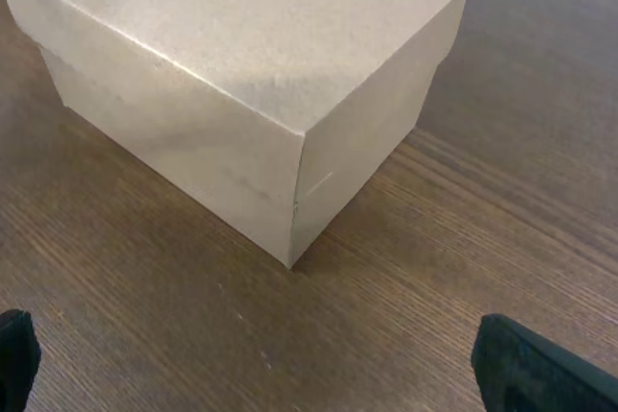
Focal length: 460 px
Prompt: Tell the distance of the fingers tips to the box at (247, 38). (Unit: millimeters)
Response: 128 millimeters from the fingertips.

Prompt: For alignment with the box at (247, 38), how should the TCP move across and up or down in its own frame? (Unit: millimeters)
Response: It's 5 millimeters left and 40 millimeters up.

